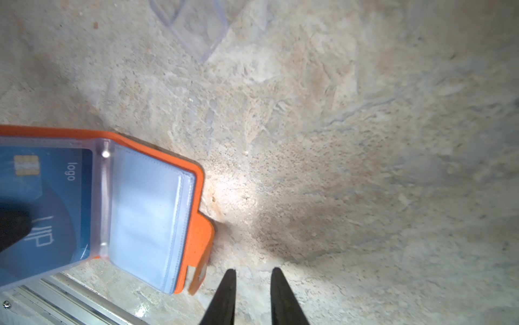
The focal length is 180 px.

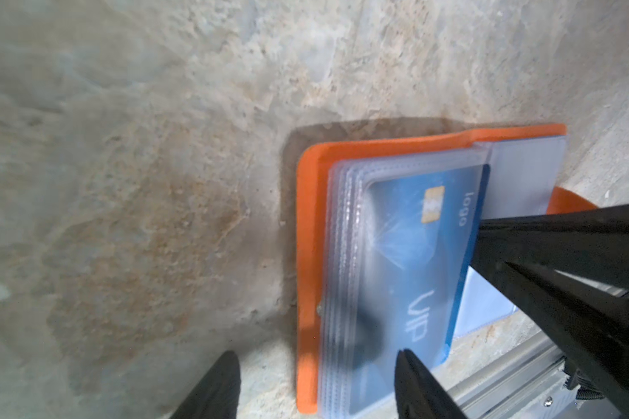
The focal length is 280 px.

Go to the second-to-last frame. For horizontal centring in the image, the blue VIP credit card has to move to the right.
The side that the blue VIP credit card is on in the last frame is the right.
